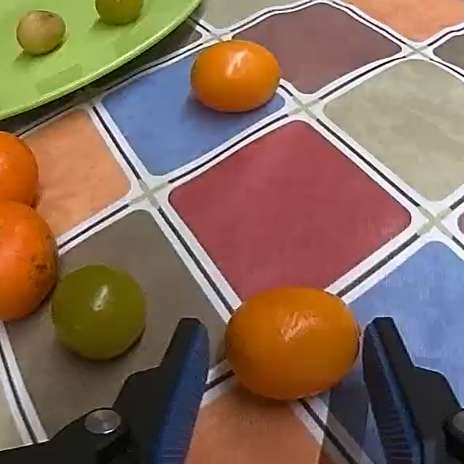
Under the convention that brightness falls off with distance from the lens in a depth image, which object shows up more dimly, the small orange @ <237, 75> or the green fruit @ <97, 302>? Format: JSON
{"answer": "the small orange"}
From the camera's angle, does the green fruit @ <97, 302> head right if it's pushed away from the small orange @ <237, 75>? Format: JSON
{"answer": "no"}
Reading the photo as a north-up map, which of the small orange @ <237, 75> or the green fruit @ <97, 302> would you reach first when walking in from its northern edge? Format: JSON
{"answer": "the small orange"}
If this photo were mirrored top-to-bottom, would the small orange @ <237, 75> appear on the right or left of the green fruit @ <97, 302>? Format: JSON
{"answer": "right"}
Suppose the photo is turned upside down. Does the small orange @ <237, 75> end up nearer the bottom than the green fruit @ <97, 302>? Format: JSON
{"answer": "yes"}
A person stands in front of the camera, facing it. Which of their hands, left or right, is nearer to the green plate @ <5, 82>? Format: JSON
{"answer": "right"}
